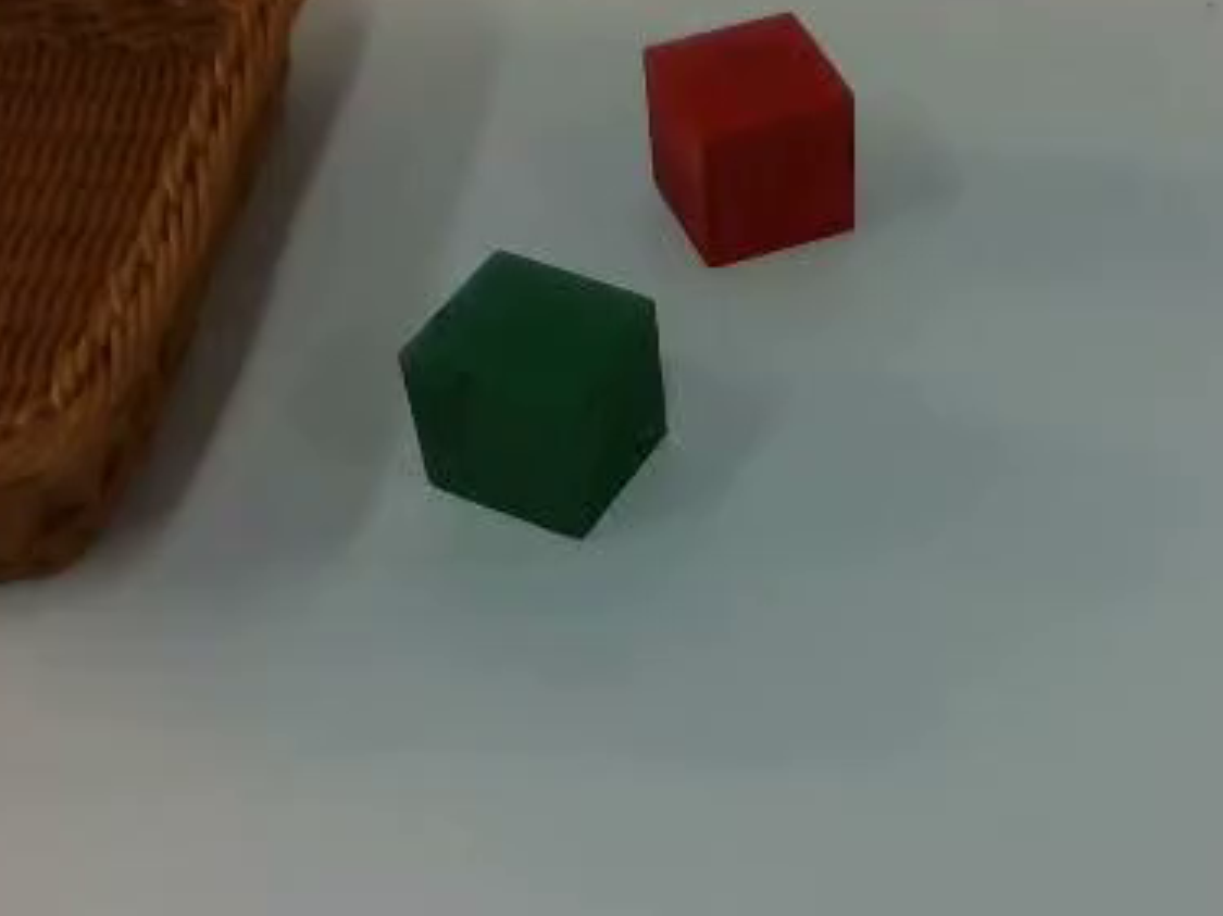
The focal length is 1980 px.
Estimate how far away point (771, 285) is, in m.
0.604
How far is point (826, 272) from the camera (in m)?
0.608
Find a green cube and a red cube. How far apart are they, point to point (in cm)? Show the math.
Green cube: at (536, 389), depth: about 50.8 cm
Red cube: at (751, 135), depth: about 57.7 cm
Difference in the image plane: about 10.0 cm
Depth difference = 57.7 - 50.8 = 6.9 cm
Total distance = sqrt(difference in the image plane^2 + depth difference^2) = sqrt(10.0^2 + 6.9^2) = 12.1 cm
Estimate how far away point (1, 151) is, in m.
0.636
